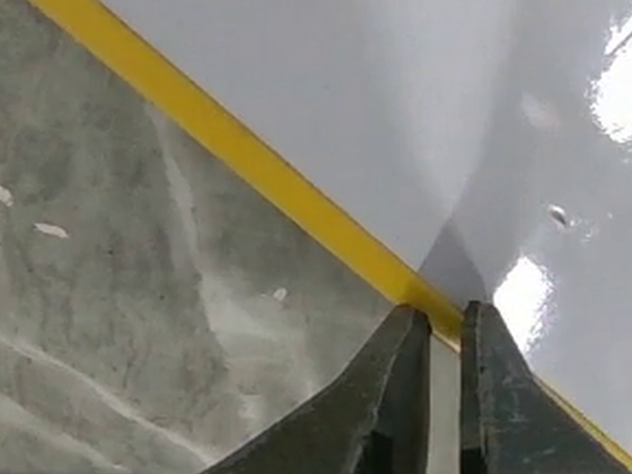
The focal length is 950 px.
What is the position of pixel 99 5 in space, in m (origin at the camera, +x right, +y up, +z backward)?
(-0.028, 0.031, -0.133)

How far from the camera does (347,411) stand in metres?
0.099

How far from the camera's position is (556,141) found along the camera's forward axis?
0.450ft

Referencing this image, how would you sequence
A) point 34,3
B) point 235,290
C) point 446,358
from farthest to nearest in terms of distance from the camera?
point 235,290 → point 34,3 → point 446,358

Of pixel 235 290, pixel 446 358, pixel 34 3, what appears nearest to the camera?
pixel 446 358

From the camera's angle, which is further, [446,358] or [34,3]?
[34,3]

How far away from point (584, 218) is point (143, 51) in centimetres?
6.9

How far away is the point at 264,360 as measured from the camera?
0.531ft

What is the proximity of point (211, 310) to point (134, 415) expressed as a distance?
26 millimetres

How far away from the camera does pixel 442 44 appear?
0.131m

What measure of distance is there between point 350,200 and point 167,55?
3.3cm

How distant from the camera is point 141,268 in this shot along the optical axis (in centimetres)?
15.4

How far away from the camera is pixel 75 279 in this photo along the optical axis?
156mm

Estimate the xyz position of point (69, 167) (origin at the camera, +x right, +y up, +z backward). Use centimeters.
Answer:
(-3.5, 1.0, -14.7)

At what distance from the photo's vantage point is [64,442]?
0.565ft

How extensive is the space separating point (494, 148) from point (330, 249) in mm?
30

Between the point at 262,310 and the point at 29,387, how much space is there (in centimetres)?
4.1

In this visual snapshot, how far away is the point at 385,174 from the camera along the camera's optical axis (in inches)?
5.58

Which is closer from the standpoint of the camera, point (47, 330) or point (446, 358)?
point (446, 358)

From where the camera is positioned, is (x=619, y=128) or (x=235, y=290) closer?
(x=619, y=128)

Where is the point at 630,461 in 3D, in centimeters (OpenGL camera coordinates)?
(5.7, -4.1, -16.7)

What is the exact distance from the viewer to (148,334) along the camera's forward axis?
0.161 m

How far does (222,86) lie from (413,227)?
3.5 centimetres
